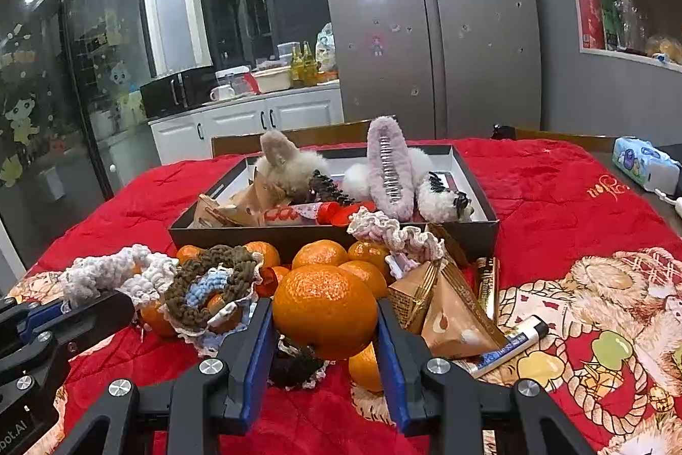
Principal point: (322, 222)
<question>Tell me the coordinates of the brown scrunchie in the camera's frame of reference, where the axes are x right, y down, z forward, in centimetres.</question>
<answer>(-5.6, 2.1, 20.0)</answer>
